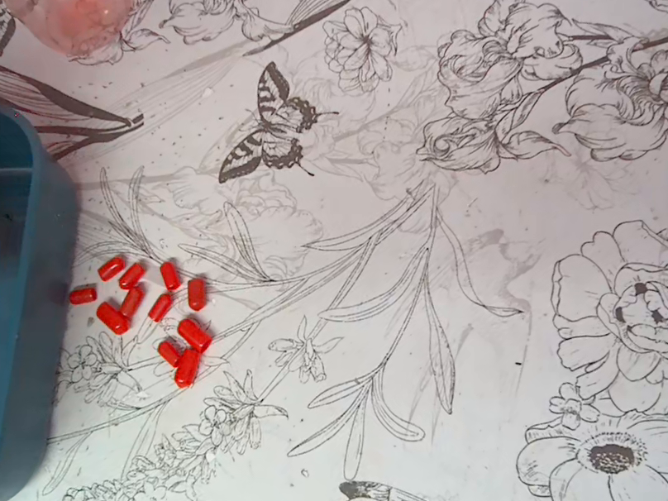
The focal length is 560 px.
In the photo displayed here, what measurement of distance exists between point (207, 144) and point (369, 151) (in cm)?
11.6

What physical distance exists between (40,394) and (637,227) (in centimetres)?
38.0

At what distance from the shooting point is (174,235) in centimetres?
38.3

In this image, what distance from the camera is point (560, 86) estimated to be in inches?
14.91

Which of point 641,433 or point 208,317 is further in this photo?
point 208,317

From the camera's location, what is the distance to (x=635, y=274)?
34.0 cm

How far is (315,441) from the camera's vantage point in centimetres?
33.4

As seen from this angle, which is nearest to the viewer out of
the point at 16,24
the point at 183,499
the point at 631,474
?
the point at 631,474

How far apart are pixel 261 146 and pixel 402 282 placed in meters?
0.133

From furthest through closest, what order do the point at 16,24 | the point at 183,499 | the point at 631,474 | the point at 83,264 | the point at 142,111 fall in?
the point at 16,24, the point at 142,111, the point at 83,264, the point at 183,499, the point at 631,474

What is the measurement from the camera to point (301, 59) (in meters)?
0.408

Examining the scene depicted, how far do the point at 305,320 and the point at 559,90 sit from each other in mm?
216

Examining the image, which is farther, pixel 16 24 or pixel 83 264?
pixel 16 24

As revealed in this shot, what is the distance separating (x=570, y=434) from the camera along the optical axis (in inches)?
12.59

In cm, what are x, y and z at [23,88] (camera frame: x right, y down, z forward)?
(-24.6, -11.8, 43.2)

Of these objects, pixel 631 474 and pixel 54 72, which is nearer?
pixel 631 474

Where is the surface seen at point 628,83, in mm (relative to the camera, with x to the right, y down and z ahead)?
(187, -99, 374)

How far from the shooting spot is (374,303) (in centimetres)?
35.4

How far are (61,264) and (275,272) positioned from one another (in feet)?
0.475

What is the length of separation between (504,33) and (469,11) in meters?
0.029

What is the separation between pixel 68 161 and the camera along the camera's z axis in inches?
16.13

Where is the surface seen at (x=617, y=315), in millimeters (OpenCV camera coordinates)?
(165, 36, 335)

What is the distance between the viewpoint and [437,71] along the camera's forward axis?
0.392m
